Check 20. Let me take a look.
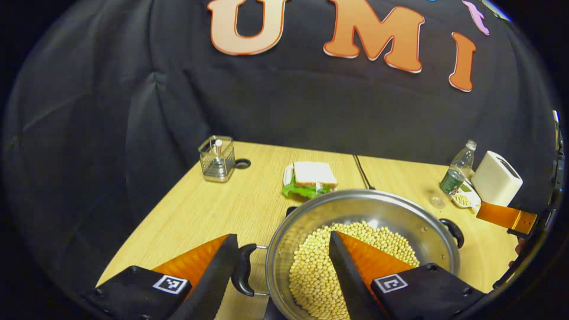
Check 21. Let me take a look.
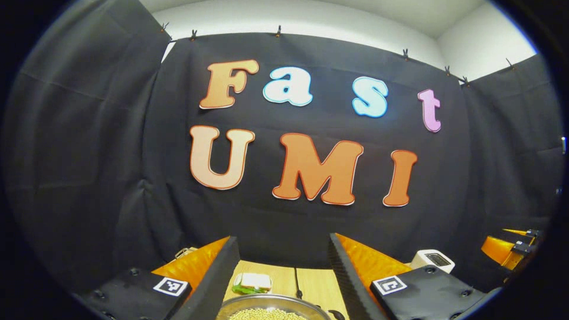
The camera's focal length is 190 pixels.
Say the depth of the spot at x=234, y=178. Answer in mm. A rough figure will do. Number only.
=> 807
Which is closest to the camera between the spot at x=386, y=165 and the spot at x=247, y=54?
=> spot at x=386, y=165
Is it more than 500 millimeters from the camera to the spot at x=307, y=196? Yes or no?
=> yes
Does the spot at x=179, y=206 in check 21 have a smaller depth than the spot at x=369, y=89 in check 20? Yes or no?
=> no
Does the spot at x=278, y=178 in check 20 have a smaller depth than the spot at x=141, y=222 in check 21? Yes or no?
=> yes
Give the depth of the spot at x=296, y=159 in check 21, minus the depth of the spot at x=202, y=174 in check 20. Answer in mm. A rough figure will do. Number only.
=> 265
